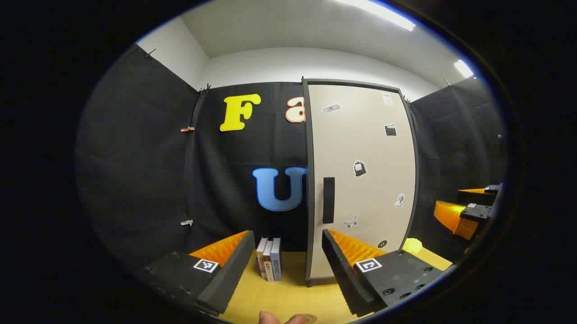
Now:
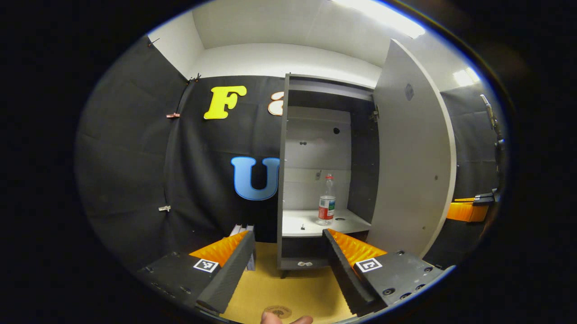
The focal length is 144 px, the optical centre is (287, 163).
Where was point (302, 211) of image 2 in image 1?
hidden
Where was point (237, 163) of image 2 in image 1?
[259, 175]
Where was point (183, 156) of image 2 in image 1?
[202, 170]
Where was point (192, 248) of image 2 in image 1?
hidden
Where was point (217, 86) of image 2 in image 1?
[230, 95]
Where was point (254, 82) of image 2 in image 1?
[267, 89]
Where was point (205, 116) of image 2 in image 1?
[221, 128]
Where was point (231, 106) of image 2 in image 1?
[246, 116]
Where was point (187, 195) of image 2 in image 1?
[210, 209]
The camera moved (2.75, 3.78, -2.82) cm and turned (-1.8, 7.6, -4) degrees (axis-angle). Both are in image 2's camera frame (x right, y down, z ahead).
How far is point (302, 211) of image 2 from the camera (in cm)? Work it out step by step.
Match in image 1: hidden, so can't triangulate
Depth by eye ≈ 68.3 cm
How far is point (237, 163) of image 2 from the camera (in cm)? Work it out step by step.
Match in image 1: (259, 175)
Lens distortion: small
Without the rotation = (259, 175) rotated by (1.8, -7.6, 4) degrees = (238, 168)
Disparity in y = 168 - 163 = 5 px, too small to triangulate
Depth by eye ≈ 86.3 cm
